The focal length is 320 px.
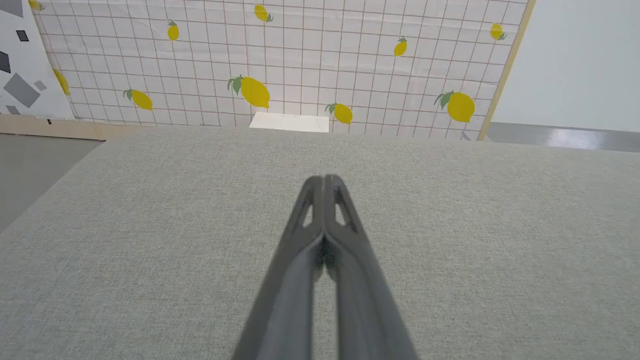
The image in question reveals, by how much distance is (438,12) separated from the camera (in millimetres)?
765

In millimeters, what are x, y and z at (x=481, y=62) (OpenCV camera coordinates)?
(424, -312, 834)

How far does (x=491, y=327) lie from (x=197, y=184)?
280mm

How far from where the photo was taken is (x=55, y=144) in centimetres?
100.3

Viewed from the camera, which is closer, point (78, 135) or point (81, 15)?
point (81, 15)

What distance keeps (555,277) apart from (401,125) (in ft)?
2.46

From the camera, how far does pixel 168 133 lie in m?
0.42

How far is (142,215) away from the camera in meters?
0.29

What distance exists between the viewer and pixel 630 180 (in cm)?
36.3

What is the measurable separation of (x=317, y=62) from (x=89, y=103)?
706mm

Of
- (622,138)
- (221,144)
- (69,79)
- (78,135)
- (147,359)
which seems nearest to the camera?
(147,359)

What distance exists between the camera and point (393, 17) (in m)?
0.78

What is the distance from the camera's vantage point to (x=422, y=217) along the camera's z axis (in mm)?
293

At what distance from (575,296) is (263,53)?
808mm

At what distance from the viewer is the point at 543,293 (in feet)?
0.77

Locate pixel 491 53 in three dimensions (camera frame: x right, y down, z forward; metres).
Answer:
(0.443, -0.330, 0.819)

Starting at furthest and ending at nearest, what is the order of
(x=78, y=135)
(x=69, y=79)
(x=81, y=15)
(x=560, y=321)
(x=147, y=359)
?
(x=78, y=135), (x=69, y=79), (x=81, y=15), (x=560, y=321), (x=147, y=359)

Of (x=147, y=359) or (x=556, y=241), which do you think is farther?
(x=556, y=241)

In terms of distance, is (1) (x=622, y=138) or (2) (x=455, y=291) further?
(1) (x=622, y=138)

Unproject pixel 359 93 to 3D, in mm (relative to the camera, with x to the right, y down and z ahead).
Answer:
(109, -247, 898)

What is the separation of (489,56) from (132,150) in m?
0.85

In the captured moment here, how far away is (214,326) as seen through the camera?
0.678ft

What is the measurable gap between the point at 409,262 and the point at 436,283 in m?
0.02
